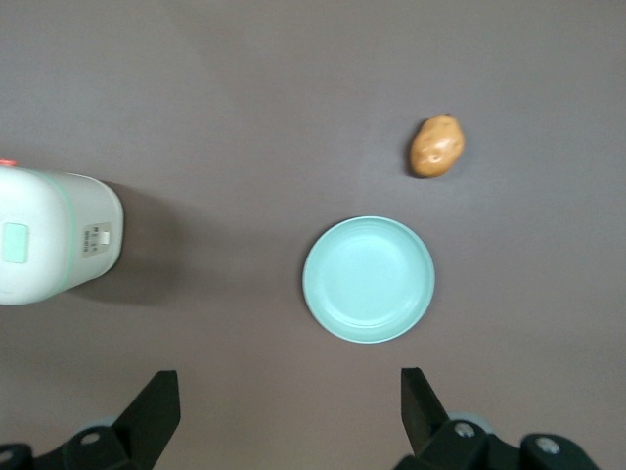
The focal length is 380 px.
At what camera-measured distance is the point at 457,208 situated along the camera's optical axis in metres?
0.589

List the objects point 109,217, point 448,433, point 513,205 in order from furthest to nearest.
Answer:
1. point 513,205
2. point 109,217
3. point 448,433

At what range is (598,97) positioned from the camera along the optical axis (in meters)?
0.569

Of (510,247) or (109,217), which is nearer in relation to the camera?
(109,217)

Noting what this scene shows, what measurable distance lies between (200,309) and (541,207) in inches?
22.36

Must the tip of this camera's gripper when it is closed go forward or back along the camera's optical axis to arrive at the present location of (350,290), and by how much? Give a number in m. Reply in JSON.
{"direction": "forward", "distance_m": 0.442}

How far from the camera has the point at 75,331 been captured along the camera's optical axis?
2.031ft

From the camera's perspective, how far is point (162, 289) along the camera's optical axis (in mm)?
610

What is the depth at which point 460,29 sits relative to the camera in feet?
1.844

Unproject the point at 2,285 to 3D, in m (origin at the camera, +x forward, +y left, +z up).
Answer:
(0.426, 0.359, -0.057)

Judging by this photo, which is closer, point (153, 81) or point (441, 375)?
point (153, 81)

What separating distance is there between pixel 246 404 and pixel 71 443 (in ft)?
1.922

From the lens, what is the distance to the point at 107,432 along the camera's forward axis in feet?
0.316

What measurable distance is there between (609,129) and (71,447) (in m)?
0.734

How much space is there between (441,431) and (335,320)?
20.09 inches

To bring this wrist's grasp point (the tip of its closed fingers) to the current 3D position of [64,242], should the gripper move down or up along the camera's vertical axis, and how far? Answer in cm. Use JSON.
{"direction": "up", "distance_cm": 4.5}

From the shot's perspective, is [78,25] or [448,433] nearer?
[448,433]

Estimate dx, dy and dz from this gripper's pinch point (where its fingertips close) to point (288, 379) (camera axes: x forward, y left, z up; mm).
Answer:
(468, 39, -185)

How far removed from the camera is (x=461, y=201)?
0.588 m

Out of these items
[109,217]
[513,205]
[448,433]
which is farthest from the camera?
[513,205]

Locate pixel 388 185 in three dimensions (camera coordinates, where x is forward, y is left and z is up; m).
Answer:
(0.587, -0.111, 0.078)

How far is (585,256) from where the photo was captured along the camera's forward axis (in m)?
0.594

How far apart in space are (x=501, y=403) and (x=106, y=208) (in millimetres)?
692

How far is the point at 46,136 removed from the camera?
0.586 metres

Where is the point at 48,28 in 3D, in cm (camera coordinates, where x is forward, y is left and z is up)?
(57.0, 41.0, 31.5)

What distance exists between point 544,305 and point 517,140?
0.266 metres

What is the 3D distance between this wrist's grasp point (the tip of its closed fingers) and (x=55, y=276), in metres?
0.420
